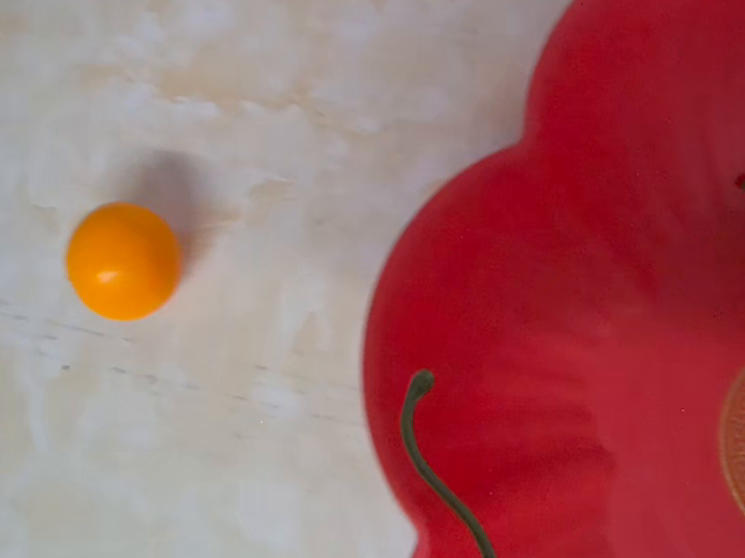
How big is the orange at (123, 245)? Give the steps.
Actual size ≈ 3.2 cm
Edges: (123, 203), (123, 319)
Size in pixels = 319 - 203 = 116 px
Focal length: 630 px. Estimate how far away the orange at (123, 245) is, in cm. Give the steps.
Distance = focal length · actual size / size in pixels = 630 · 3.2 / 116 = 17.4 cm
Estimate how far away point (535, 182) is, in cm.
15.5
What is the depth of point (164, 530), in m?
0.197
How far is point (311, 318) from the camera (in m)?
0.200
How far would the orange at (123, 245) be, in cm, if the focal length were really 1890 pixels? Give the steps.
Distance = focal length · actual size / size in pixels = 1890 · 3.2 / 116 = 52.1 cm
